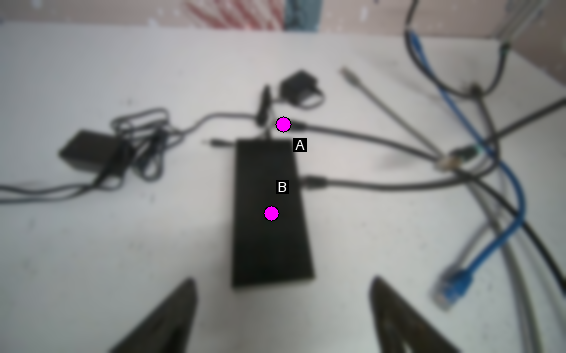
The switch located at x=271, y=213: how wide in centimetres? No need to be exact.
About 6 centimeters across.
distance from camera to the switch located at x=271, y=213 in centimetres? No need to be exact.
Estimated at 18 centimeters.
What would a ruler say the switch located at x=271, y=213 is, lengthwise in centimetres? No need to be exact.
Roughly 14 centimeters at its longest.
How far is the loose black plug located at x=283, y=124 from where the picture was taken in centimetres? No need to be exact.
It's roughly 27 centimeters from the lens.
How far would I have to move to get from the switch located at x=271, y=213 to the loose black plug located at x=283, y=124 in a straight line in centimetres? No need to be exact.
About 13 centimeters apart.
